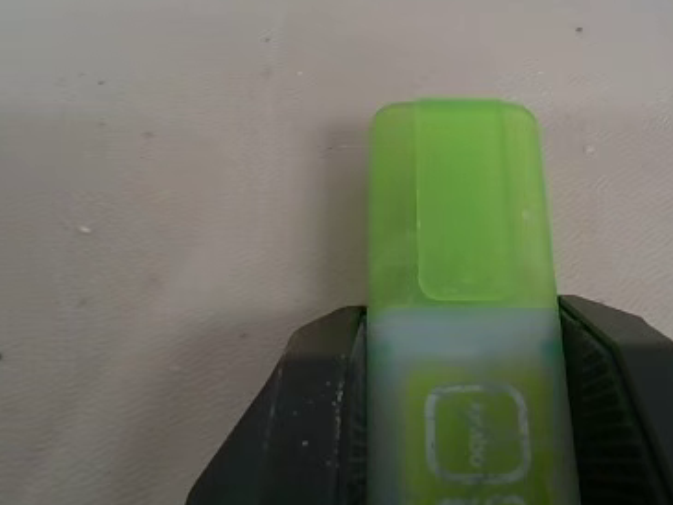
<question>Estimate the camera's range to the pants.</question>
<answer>pants not found</answer>
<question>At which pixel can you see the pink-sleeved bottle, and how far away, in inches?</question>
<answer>not in this picture</answer>
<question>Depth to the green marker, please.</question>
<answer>3.2 in</answer>
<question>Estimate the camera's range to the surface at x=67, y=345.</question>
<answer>4.1 in</answer>
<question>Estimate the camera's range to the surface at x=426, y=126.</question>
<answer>3.9 in</answer>
